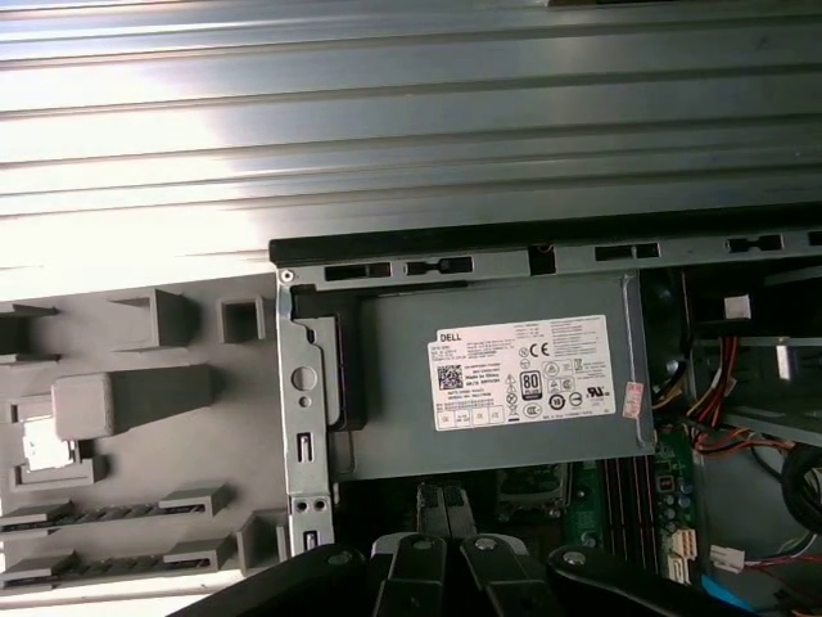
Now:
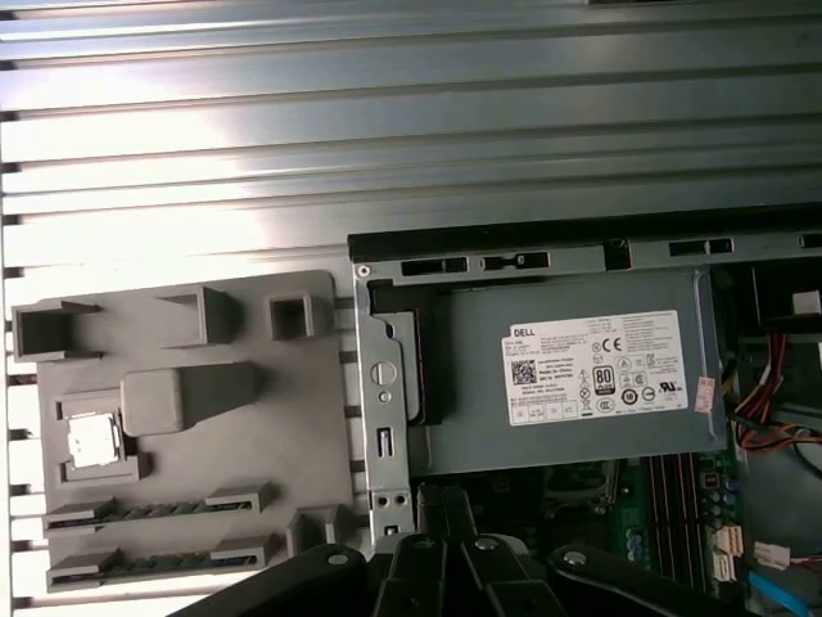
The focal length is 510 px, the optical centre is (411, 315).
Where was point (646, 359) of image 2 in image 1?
[574, 364]
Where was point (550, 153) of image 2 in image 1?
[509, 155]
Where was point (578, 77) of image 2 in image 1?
[538, 79]
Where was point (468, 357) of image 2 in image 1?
[393, 362]
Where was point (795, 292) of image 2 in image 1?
[727, 296]
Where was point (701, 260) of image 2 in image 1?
[629, 264]
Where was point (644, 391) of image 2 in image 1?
[571, 396]
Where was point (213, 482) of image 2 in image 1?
[170, 485]
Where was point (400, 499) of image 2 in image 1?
[319, 504]
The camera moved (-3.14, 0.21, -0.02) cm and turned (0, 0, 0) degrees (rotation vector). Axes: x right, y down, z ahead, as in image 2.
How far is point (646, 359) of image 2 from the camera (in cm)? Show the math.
In image 1: (574, 364)
Lens distortion: small
With the camera's turn undone = (574, 364) rotated by (0, 0, 0) degrees = (574, 364)
Disparity in x = 574 - 646 = -72 px
Pixels from centre = 574 - 411 = 163 px
Depth = (focal length * move right - pixels from centre * move ahead) / disparity = (510 * (-3.14) - 163 * (-0.02)) / (-72) = (-1601.4 - (-3.26)) / (-72) = -1598.14 / (-72) = 22.2 cm
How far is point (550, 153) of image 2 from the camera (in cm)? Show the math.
In image 1: (509, 155)
Lens distortion: small
With the camera's turn undone = (509, 155) rotated by (0, 0, 0) degrees = (509, 155)
Disparity in x = 509 - 550 = -41 px
Pixels from centre = 509 - 411 = 98 px
Depth = (focal length * move right - pixels from centre * move ahead) / disparity = (510 * (-3.14) - 98 * (-0.02)) / (-41) = (-1601.4 - (-1.96)) / (-41) = -1599.44 / (-41) = 39.0 cm
